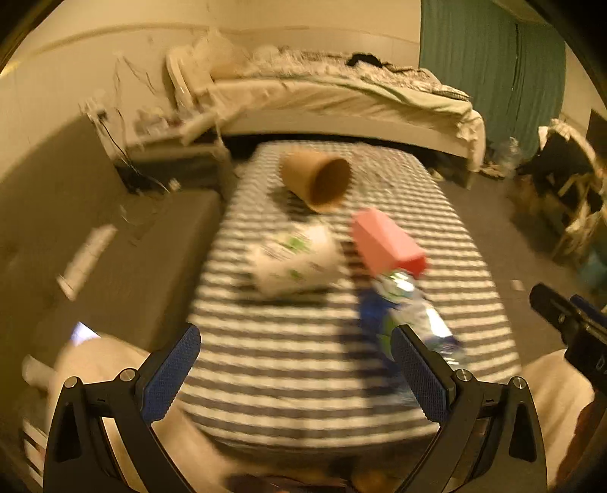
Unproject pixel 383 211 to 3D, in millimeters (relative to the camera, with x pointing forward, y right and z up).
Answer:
(351, 141, 76)

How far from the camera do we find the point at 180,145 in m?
0.89

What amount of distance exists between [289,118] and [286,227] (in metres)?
1.23

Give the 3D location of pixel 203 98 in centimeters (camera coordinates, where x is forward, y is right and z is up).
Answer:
(118.2, -60.8, 105.8)

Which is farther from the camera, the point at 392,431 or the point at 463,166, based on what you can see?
the point at 463,166

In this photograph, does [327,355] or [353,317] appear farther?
[353,317]

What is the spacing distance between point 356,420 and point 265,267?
0.544ft

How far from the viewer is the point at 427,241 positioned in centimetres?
30.5

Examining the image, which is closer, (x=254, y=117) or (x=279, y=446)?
(x=279, y=446)

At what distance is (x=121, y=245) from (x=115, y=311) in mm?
252

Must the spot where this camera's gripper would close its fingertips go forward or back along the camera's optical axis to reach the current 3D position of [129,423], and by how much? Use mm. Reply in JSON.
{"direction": "back", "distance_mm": 90}

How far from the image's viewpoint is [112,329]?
0.42m

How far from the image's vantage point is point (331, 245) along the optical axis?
0.700 ft

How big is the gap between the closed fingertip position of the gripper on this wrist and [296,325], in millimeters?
105

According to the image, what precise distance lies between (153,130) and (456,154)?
185.7 cm

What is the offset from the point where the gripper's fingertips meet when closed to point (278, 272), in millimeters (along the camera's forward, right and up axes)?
(87, -15, 22)

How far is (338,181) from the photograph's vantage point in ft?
1.14

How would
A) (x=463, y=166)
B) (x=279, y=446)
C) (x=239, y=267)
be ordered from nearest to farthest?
1. (x=279, y=446)
2. (x=239, y=267)
3. (x=463, y=166)

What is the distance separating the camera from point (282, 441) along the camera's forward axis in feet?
0.51

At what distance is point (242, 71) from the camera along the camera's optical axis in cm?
117.5

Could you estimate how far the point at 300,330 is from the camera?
0.23 metres

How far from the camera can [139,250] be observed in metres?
0.59

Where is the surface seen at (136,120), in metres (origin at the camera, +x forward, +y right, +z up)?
(0.901, -0.882, 0.768)

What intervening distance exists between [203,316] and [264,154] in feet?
1.28

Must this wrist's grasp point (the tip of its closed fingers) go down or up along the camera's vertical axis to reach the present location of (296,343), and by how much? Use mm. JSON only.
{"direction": "down", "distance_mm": 48}

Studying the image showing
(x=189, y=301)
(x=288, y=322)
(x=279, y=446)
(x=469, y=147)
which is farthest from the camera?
(x=469, y=147)

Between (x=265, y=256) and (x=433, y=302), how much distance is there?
0.20 m
